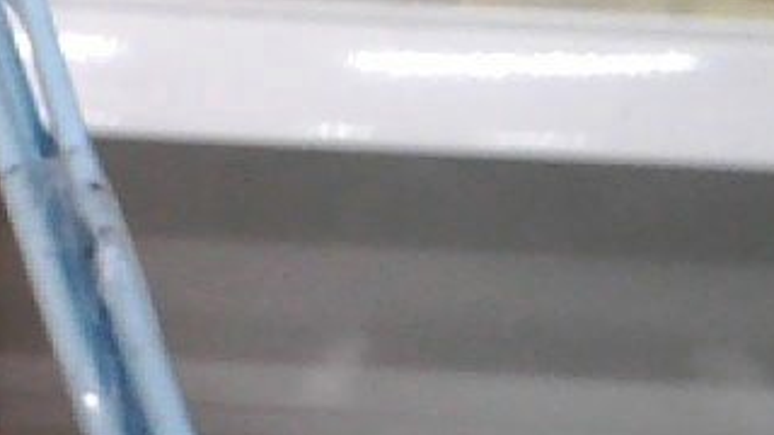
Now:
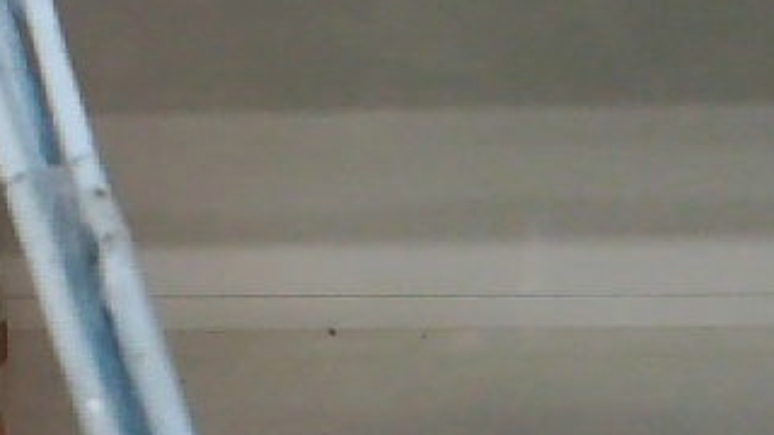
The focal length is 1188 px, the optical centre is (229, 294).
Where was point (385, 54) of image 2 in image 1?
[373, 188]
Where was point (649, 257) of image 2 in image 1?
[613, 388]
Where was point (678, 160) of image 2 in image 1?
[644, 300]
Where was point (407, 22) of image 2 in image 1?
[395, 161]
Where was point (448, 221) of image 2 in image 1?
[424, 344]
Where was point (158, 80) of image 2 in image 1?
[158, 199]
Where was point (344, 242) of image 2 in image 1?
[325, 358]
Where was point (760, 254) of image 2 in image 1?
[718, 392]
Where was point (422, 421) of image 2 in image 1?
out of view
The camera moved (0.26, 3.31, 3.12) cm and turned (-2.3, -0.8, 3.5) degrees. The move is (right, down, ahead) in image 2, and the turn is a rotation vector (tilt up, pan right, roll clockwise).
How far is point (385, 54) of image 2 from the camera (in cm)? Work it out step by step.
Same point in image 1: (373, 188)
Lens distortion: small
Corrected for the turn = (373, 188) rotated by (2.3, 0.8, -3.5) degrees = (382, 130)
Parallax in y = 130 - 54 = 76 px
Pixels from centre = 130 - 294 = -164 px
Depth = (focal length * move down - pixels from centre * move ahead) / parallax = (1188 * 3.31 - (-164) * 3.12) / 76 = (3932.28 - (-511.68)) / 76 = 4443.96 / 76 = 58.5 cm
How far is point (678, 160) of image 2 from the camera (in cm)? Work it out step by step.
Same point in image 1: (644, 300)
Lens distortion: small
Corrected for the turn = (644, 300) rotated by (2.3, 0.8, -3.5) degrees = (661, 226)
Parallax in y = 226 - 160 = 66 px
Pixels from centre = 226 - 294 = -68 px
Depth = (focal length * move down - pixels from centre * move ahead) / parallax = (1188 * 3.31 - (-68) * 3.12) / 66 = (3932.28 - (-212.16)) / 66 = 4144.44 / 66 = 62.8 cm
